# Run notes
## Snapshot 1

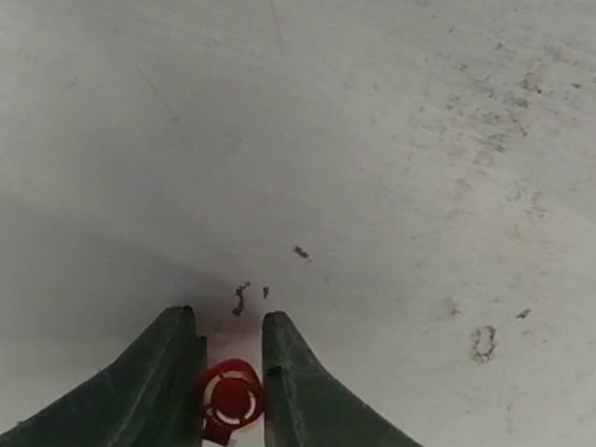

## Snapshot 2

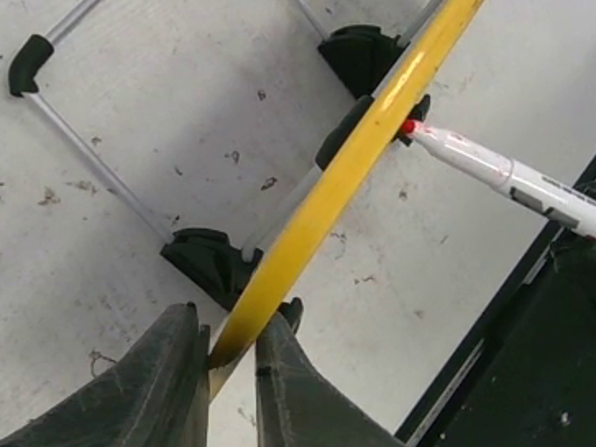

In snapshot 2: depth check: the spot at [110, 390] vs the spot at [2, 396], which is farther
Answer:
the spot at [2, 396]
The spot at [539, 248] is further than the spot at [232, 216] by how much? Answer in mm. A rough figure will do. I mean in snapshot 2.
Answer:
158mm
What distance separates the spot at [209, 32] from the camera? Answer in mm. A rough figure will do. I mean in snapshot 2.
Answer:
344mm
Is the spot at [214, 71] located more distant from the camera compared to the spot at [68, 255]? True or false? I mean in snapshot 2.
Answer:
true
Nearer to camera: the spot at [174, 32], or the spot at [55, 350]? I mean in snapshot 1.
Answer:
the spot at [174, 32]
